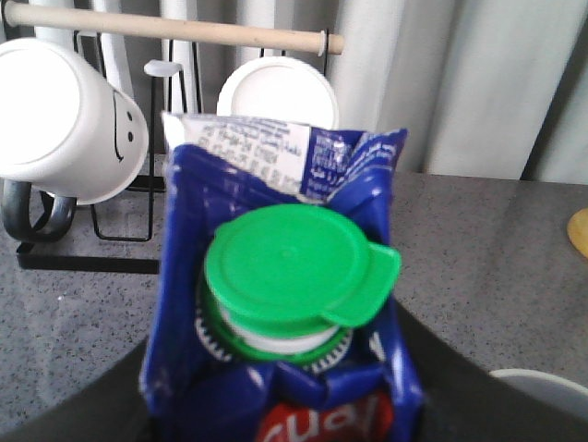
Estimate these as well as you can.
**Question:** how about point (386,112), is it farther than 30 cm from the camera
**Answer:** Yes

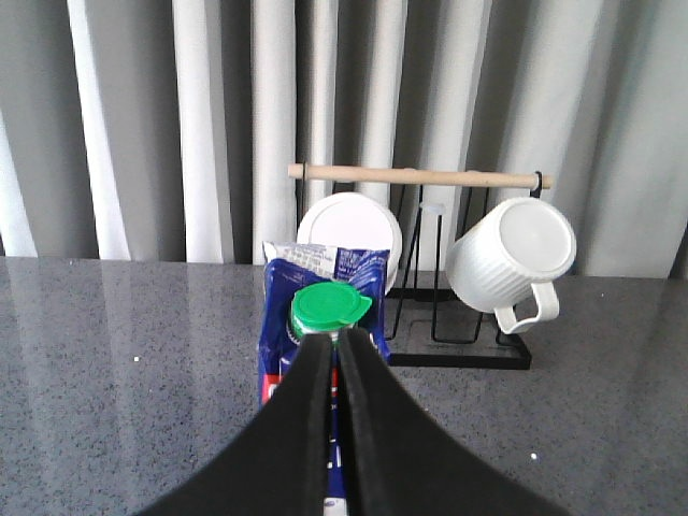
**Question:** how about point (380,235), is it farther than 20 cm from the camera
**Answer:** Yes

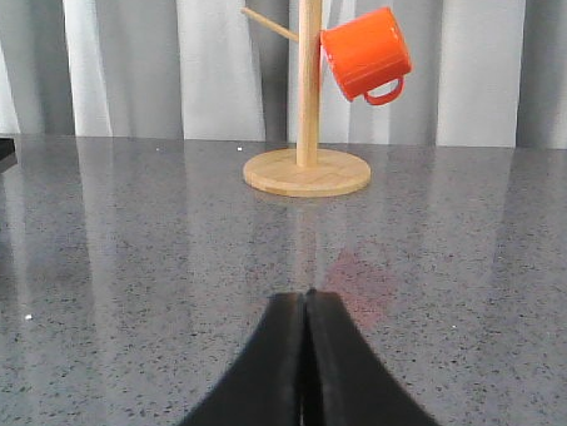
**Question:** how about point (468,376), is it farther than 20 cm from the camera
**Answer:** Yes

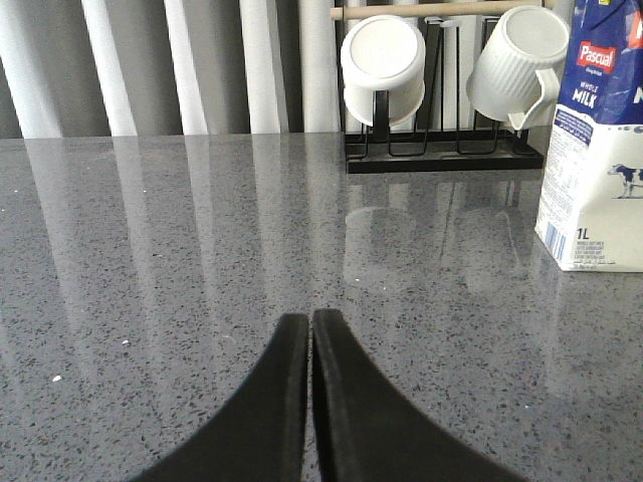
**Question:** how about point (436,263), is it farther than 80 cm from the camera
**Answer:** No

